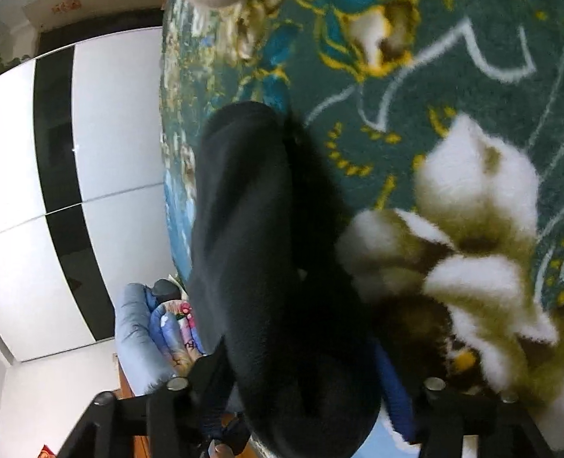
Locate any garment and estimate the distance from the camera (cm).
=> 263,238, 11 centimetres
How far away from the viewer does pixel 161,116 sit, in cm? Roughly is fine.
=> approximately 101 centimetres
